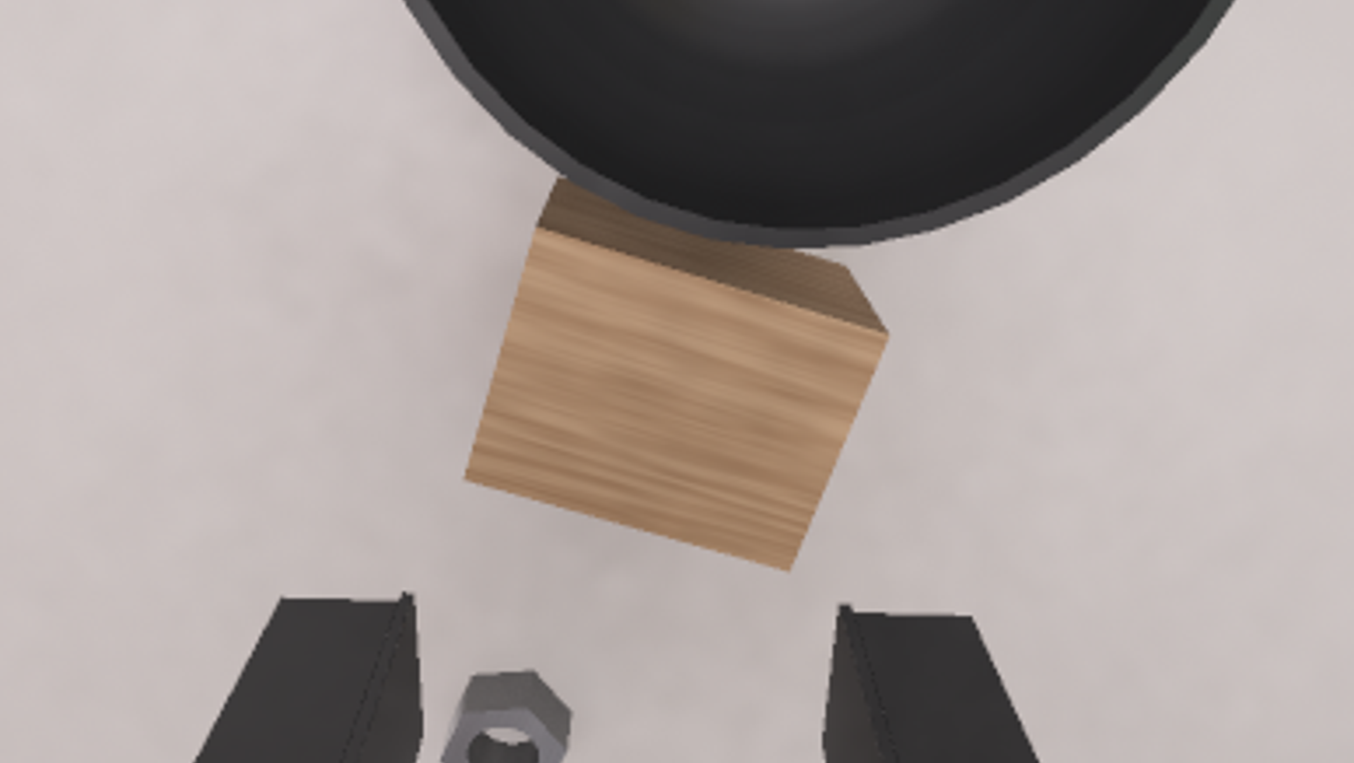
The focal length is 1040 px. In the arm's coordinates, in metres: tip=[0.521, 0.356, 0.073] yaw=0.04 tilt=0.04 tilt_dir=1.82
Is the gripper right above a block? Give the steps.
Block: pixel (677, 379)
Where the gripper would land: (637, 355)
Error right in the picture ~ 0.007 m
Error up in the picture ~ -0.004 m
Picture right, in the arm's axes = (cos(yaw), sin(yaw)) = (cos(0.04), sin(0.04)) = (0.999, 0.040)
Picture up, in the arm's axes = (-sin(yaw), cos(yaw)) = (-0.040, 0.999)
Move = error right * picture right + error up * picture up = 0.007 * (0.999, 0.040) + (-0.004) * (-0.040, 0.999) = (0.007, -0.004) m
New position = tip + move = (0.521, 0.356) + (0.007, -0.004) = (0.528, 0.352) m
Length of the move = sqrt(0.007**2 + (-0.004)**2) = 0.008 m
Lined up (within 0.02 m)? 0.008 < 0.02, so yes
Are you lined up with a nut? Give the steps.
Nut: pixel (495, 757)
Where the gripper would land: (637, 355)
Error right in the picture ~ -0.032 m
Error up in the picture ~ -0.118 m
Picture right, in the arm's axes = (cos(yaw), sin(yaw)) = (cos(0.04), sin(0.04)) = (0.999, 0.040)
Picture up, in the arm's axes = (-sin(yaw), cos(yaw)) = (-0.040, 0.999)
Move = error right * picture right + error up * picture up = -0.032 * (0.999, 0.040) + (-0.118) * (-0.040, 0.999) = (-0.027, -0.119) m
New position = tip + move = (0.521, 0.356) + (-0.027, -0.119) = (0.494, 0.237) m
Length of the move = sqrt((-0.027)**2 + (-0.119)**2) = 0.122 m
Lined up (within 0.02 m)? 0.122 >= 0.02, so no
